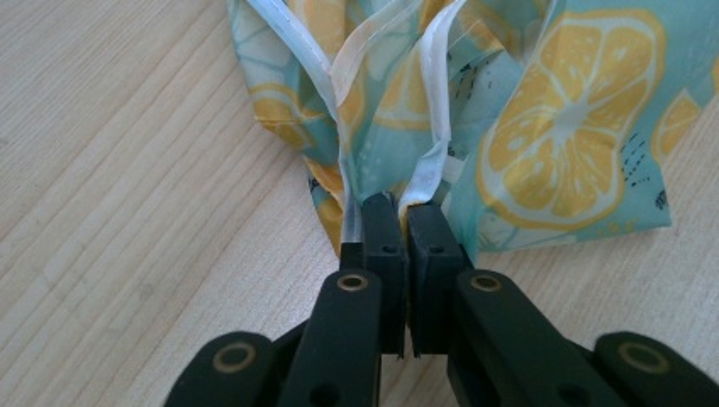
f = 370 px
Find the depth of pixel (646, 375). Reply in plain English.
The camera is separated from pixel (646, 375) by 0.051 m.
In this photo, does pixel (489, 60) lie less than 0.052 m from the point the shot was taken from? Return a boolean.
False
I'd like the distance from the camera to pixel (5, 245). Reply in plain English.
The distance from the camera to pixel (5, 245) comes out to 0.133 m.
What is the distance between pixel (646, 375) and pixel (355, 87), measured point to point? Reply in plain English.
The segment joining pixel (646, 375) and pixel (355, 87) has a length of 0.085 m.
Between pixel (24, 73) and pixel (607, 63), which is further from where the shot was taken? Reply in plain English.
Of the pair pixel (607, 63) and pixel (24, 73), the one farther out is pixel (24, 73).
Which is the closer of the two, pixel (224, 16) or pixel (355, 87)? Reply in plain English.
For pixel (224, 16) versus pixel (355, 87), closer to the camera is pixel (355, 87).
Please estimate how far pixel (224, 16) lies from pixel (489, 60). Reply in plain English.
distance from pixel (224, 16) to pixel (489, 60) is roughly 0.106 m
